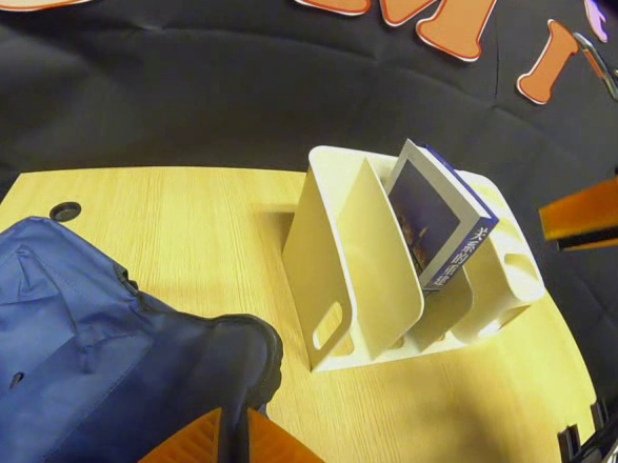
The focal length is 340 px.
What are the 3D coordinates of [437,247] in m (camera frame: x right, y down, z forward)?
(0.143, 0.015, 0.354)

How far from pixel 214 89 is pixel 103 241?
1.073 feet

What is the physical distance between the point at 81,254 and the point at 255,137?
39.9cm

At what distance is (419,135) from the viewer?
0.658 metres

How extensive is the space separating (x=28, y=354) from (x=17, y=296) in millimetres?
72

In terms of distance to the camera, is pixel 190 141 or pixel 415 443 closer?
pixel 415 443

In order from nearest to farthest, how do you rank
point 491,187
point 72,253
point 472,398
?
1. point 72,253
2. point 472,398
3. point 491,187

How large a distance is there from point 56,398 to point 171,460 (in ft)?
0.654

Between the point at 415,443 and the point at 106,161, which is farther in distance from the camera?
the point at 106,161

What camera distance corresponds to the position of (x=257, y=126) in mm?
574

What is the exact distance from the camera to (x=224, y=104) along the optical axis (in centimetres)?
51.8

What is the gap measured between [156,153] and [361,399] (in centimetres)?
56.7

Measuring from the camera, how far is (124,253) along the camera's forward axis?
0.435m

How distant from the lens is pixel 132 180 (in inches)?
21.95

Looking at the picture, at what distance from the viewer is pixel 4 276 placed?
235 millimetres

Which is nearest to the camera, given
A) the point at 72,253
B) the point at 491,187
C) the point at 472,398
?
the point at 72,253

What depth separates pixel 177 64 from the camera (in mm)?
430

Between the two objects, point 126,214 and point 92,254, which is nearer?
point 92,254

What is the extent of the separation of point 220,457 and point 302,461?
1.12 inches

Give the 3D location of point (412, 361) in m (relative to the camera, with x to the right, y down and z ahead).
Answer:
(0.155, 0.196, 0.428)

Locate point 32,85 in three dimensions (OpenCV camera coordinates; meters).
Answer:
(-0.401, -0.293, 0.350)

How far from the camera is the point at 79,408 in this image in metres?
0.185

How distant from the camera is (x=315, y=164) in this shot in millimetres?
435
